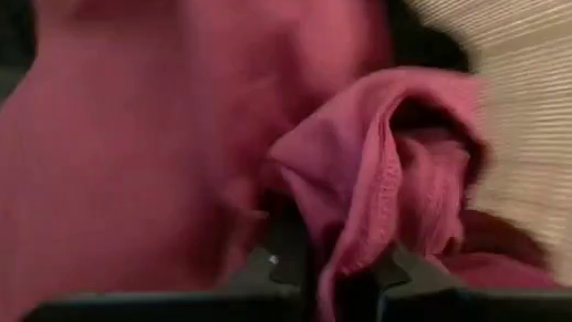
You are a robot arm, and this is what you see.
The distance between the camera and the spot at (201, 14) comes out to 11.2 centimetres.
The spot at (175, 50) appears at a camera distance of 11.5 centimetres.
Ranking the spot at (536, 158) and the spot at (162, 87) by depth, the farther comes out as the spot at (536, 158).
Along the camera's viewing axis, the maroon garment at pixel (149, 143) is 11.2 centimetres out.
